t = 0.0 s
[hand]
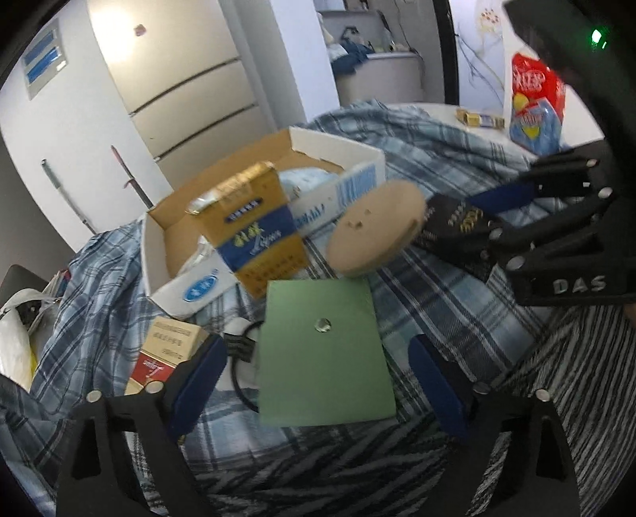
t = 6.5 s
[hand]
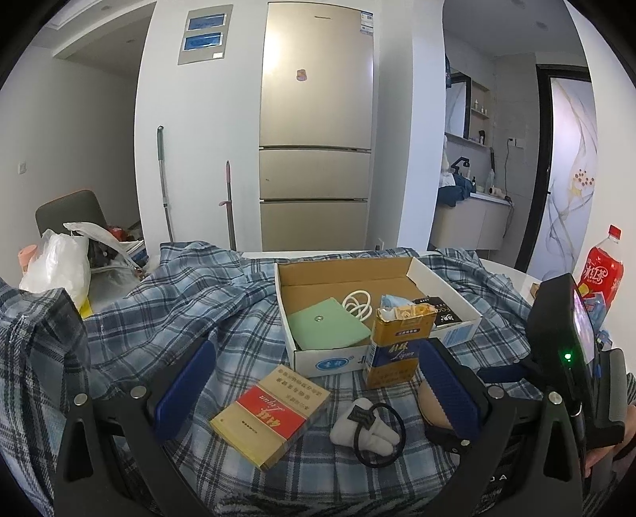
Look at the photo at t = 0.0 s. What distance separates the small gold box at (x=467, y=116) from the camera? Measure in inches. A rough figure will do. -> 12 inches
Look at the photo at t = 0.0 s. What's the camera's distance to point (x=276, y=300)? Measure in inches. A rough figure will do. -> 6 inches
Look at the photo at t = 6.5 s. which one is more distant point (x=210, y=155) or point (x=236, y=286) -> point (x=210, y=155)
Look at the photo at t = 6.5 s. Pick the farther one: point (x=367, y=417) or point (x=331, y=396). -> point (x=331, y=396)
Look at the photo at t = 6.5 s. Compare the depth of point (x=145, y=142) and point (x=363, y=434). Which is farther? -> point (x=145, y=142)
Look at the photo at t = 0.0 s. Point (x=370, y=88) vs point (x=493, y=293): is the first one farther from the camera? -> yes
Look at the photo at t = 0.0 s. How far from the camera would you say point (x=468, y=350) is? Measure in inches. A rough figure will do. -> 5 inches
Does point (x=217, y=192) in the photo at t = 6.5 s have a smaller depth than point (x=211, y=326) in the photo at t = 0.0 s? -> no
